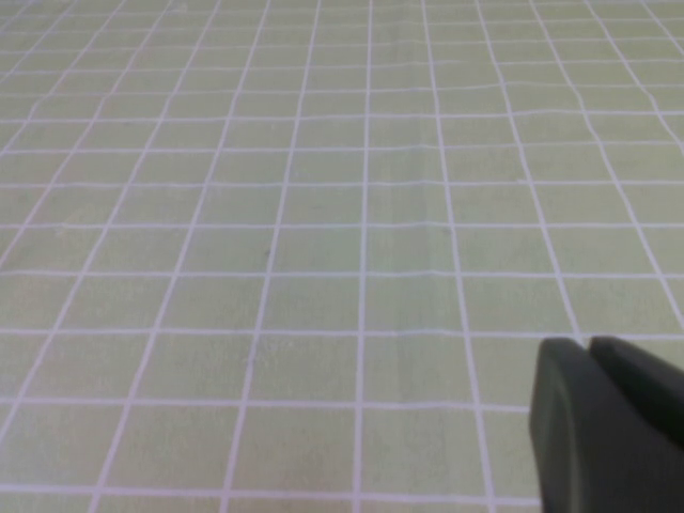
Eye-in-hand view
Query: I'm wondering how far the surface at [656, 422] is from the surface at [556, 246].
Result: approximately 0.28 m
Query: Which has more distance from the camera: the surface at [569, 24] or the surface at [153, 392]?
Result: the surface at [569, 24]
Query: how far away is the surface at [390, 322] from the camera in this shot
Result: approximately 0.31 m
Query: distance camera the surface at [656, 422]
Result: approximately 0.09 m
